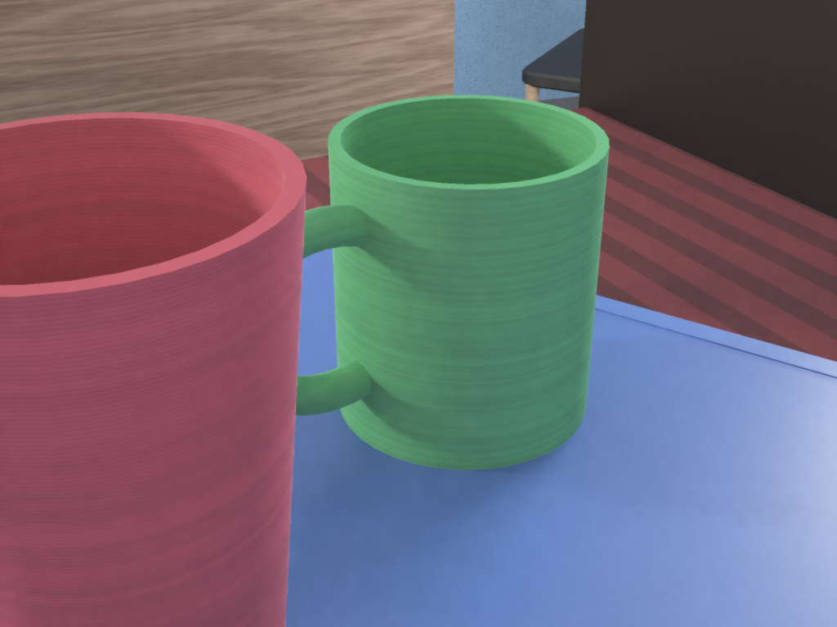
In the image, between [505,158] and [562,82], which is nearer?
[505,158]

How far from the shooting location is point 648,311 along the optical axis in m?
0.348

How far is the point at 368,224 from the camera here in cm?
25.3

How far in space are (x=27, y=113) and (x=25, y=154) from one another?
970mm

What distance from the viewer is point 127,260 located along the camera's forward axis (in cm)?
19.1

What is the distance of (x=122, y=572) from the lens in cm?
15.1

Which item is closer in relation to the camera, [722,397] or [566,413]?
[566,413]

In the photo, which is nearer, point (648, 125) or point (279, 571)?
point (279, 571)

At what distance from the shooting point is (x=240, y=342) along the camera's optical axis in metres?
0.144

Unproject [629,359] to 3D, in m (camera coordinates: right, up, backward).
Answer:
(0.063, -0.014, -0.322)

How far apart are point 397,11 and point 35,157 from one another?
1.097 metres

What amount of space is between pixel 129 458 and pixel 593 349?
208 mm

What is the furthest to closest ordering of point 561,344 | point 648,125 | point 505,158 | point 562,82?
point 562,82
point 648,125
point 505,158
point 561,344

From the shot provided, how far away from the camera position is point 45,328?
5.02 inches

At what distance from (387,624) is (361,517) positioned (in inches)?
1.41

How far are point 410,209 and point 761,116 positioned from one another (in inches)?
26.93

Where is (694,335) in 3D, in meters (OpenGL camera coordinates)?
(0.085, -0.007, -0.334)

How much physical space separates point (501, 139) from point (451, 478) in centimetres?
9.6

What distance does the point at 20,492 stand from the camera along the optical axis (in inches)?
5.57

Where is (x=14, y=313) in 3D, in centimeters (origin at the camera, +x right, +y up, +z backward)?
(-4.7, 0.0, -12.6)

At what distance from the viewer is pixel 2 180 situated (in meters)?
0.178

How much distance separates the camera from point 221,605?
0.543 feet

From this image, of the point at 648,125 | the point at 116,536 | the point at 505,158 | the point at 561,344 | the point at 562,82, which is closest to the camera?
the point at 116,536
